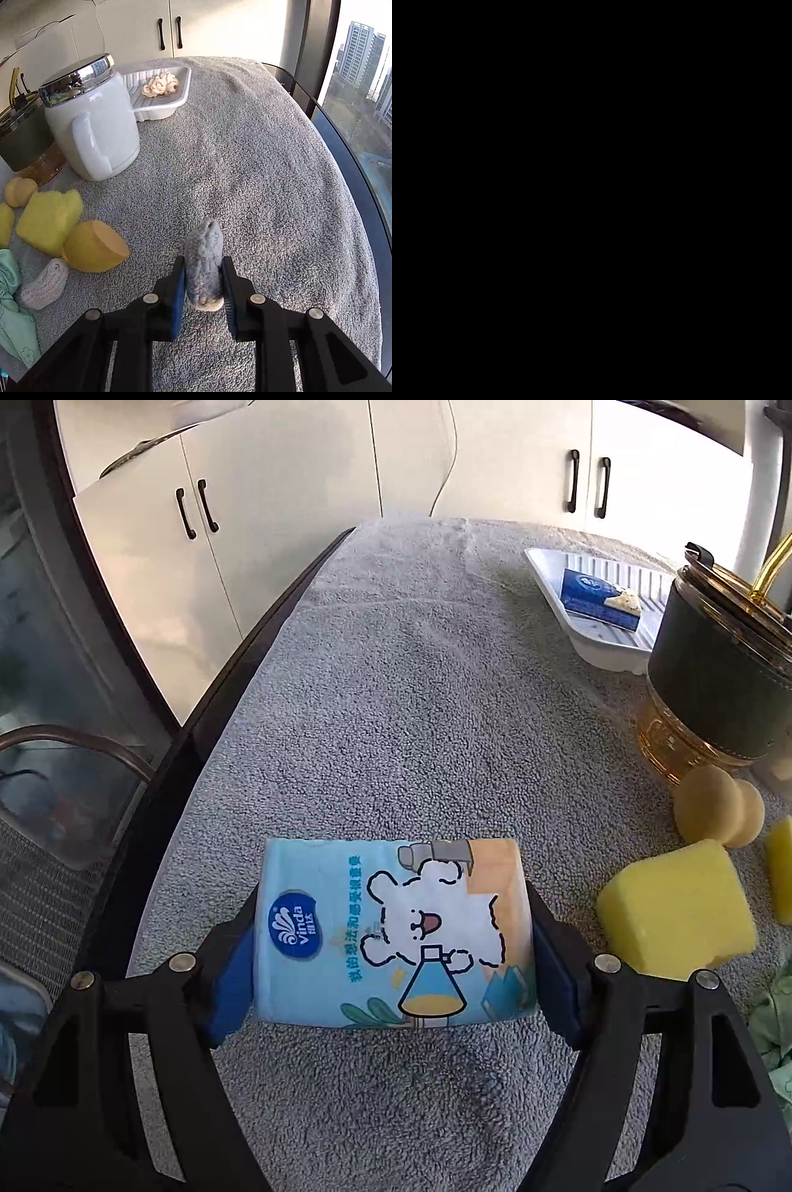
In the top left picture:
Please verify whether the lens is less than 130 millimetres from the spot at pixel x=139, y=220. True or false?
false
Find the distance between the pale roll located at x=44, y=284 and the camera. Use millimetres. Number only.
106
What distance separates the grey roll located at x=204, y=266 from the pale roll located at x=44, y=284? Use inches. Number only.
5.0
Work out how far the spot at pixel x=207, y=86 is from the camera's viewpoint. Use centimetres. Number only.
32.9
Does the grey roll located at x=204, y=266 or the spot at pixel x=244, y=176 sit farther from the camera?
spot at pixel x=244, y=176
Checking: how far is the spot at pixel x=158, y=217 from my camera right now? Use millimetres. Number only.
163
